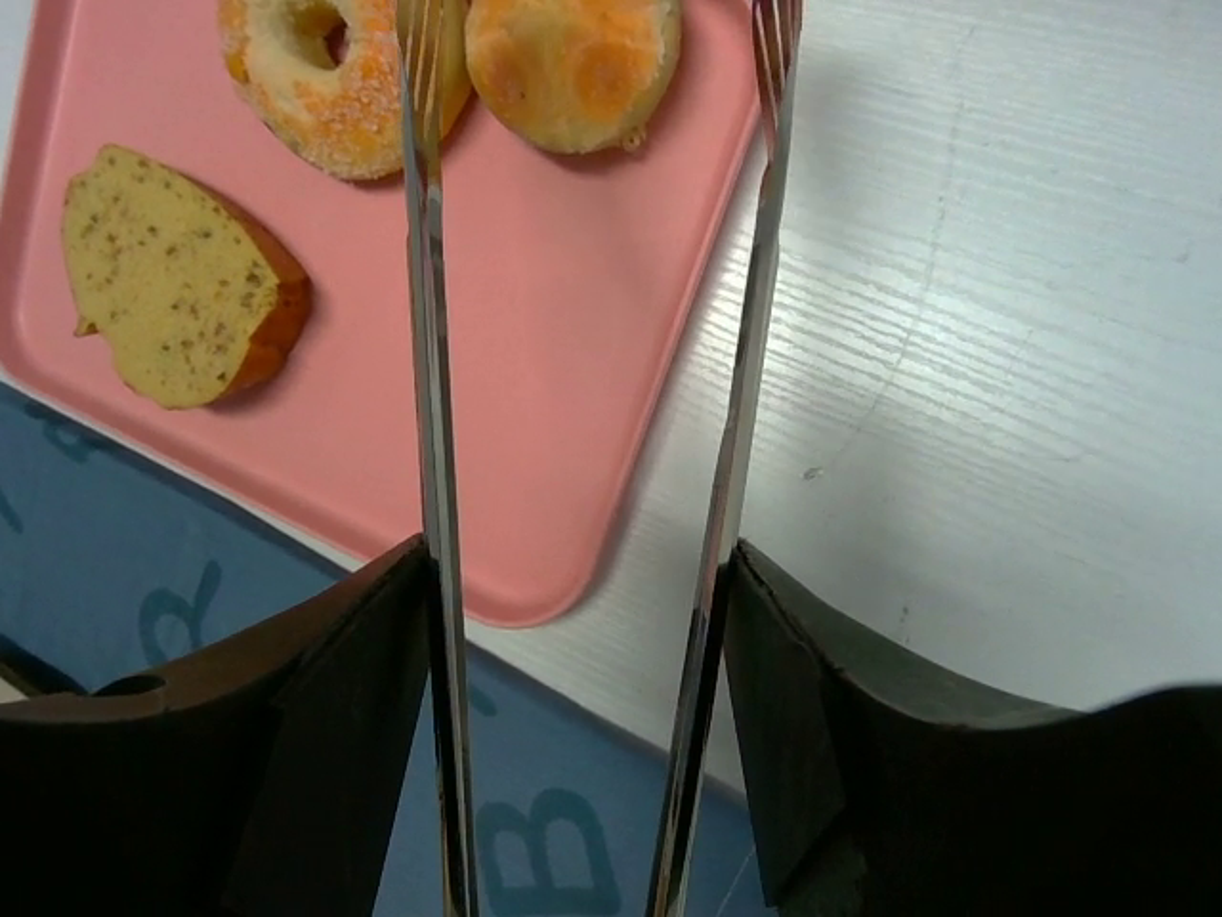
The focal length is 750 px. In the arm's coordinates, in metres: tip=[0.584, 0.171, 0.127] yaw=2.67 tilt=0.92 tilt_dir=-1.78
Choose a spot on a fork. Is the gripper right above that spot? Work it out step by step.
Fork: at (757, 310)
Spot straight below the gripper: (690, 517)
Offset right in the picture: about 0.020 m
Offset up in the picture: about 0.065 m
Picture right, in the arm's axes = (cos(yaw), sin(yaw)) = (cos(2.67), sin(2.67)) = (-0.891, 0.454)
Picture up, in the arm's axes = (-sin(yaw), cos(yaw)) = (-0.454, -0.891)
Move = offset right * picture right + offset up * picture up = 0.020 * (-0.891, 0.454) + 0.065 * (-0.454, -0.891) = (-0.047, -0.049) m
Target = tip + move = (0.584, 0.171) + (-0.047, -0.049) = (0.537, 0.122) m
Distance to move = sqrt((-0.047)^2 + (-0.049)^2) = 0.068 m
Lined up (within 0.02 m)? 0.068 >= 0.02, so no
